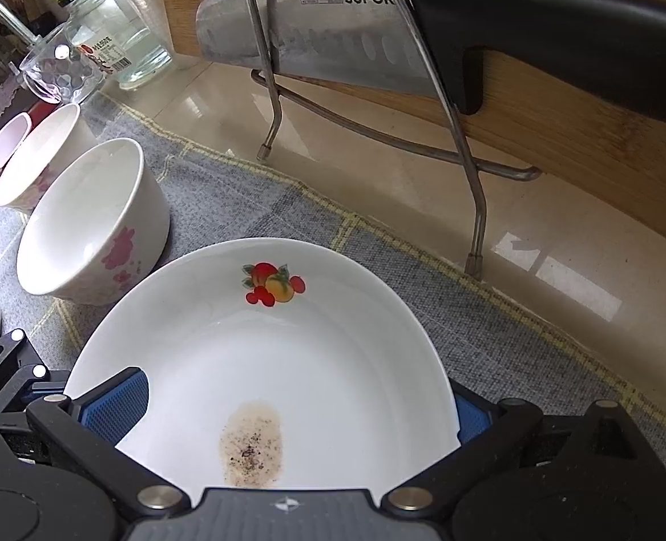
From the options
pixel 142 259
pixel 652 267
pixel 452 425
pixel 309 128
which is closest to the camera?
pixel 452 425

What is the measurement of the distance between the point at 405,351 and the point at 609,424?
0.065 meters

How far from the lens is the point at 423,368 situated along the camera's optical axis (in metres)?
0.118

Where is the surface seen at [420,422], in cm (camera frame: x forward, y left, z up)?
(11.2, -2.5, -4.2)

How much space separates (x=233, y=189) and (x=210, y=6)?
108mm

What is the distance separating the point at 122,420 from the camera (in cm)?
10.4

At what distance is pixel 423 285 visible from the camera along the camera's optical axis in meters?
0.178

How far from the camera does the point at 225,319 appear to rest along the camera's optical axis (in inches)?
6.63

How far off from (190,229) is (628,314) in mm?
229

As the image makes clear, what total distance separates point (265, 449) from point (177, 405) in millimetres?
43

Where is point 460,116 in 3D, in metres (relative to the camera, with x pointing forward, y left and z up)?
(0.137, -0.045, 0.053)

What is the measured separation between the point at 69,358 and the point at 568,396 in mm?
265

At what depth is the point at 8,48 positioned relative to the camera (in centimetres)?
85.9

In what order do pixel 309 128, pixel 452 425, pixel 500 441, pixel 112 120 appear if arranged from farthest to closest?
pixel 112 120 → pixel 309 128 → pixel 452 425 → pixel 500 441

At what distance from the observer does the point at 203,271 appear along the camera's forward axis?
166 mm

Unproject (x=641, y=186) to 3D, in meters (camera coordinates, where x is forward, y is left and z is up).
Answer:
(0.100, -0.092, 0.024)

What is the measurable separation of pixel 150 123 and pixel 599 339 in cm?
35.0

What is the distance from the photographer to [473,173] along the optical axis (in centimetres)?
15.2

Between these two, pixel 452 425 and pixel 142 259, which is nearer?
pixel 452 425

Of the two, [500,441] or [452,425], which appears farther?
[452,425]

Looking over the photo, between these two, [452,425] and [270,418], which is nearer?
[452,425]

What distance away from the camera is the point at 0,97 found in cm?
79.4

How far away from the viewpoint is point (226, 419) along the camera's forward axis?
0.153 m
